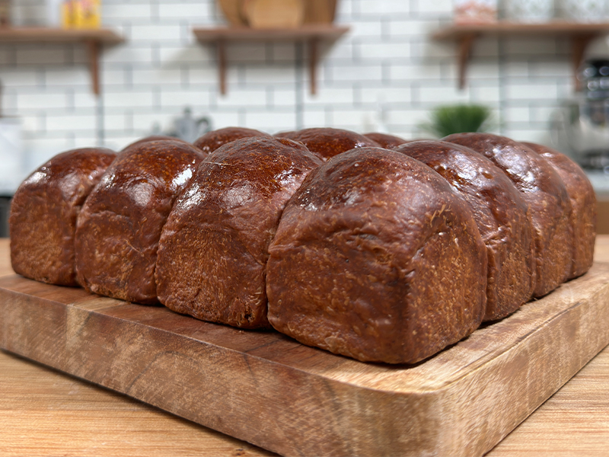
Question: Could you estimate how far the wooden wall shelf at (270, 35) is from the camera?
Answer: roughly 11.0 ft

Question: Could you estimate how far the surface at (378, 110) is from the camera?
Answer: roughly 11.6 ft

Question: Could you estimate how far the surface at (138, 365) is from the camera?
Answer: roughly 5.4 ft

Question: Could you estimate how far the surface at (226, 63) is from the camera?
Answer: roughly 11.6 ft

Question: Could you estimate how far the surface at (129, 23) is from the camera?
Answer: roughly 11.7 ft

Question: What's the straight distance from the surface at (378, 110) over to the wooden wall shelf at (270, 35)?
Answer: roughly 1.8 ft

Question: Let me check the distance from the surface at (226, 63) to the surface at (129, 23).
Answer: roughly 1.4 ft

